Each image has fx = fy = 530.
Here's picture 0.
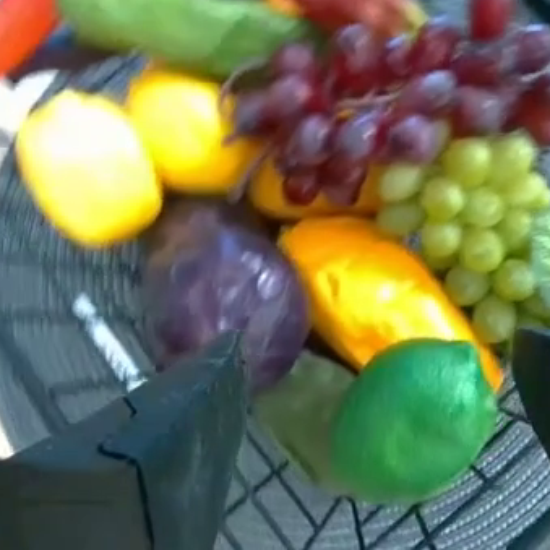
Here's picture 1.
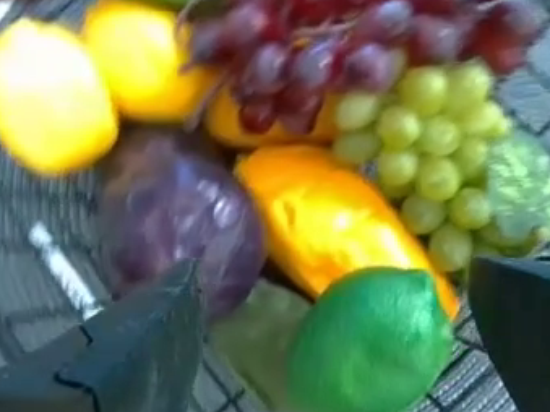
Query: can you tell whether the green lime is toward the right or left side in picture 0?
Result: Right
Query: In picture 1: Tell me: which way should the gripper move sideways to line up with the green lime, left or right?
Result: Right
